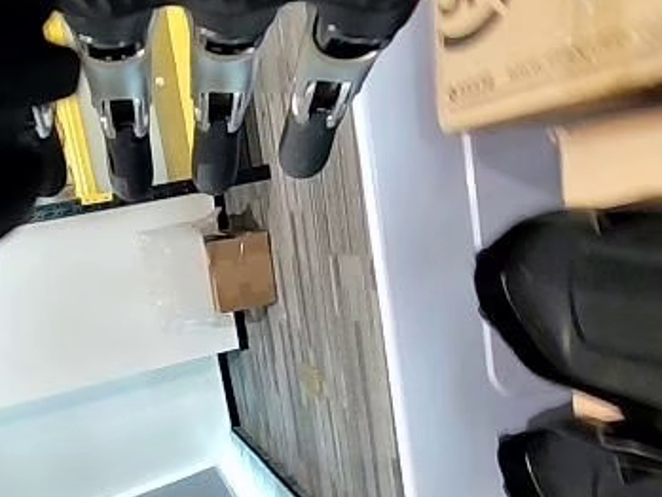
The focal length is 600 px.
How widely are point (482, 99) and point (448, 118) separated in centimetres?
3.1

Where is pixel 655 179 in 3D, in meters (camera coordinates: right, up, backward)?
(0.165, 0.035, -0.367)

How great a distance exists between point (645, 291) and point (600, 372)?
6.0cm

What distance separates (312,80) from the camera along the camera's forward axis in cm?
14.0

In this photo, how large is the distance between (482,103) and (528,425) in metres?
0.24

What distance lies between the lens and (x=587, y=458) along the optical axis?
0.44 m

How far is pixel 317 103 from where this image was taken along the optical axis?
0.480ft

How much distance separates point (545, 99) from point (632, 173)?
62 mm

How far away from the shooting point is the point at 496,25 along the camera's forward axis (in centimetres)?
40.8

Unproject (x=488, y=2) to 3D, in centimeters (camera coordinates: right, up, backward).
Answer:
(9.1, 14.8, -40.9)

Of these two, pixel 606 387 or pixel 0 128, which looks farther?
pixel 606 387

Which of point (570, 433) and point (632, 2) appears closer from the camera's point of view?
point (632, 2)

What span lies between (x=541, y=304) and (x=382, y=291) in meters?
0.10

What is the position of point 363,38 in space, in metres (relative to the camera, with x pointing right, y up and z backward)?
(0.005, 0.039, -0.119)

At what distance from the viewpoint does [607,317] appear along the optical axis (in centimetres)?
40.0

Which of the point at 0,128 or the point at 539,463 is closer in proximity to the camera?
the point at 0,128

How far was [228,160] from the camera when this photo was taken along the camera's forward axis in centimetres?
17.8

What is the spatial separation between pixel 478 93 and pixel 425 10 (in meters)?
0.07

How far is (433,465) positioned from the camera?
0.50m

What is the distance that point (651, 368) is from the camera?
0.38m

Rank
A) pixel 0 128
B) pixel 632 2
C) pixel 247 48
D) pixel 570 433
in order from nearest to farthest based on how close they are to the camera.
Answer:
pixel 0 128
pixel 247 48
pixel 632 2
pixel 570 433

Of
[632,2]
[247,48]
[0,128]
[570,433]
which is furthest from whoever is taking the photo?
[570,433]

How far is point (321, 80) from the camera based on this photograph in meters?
0.14
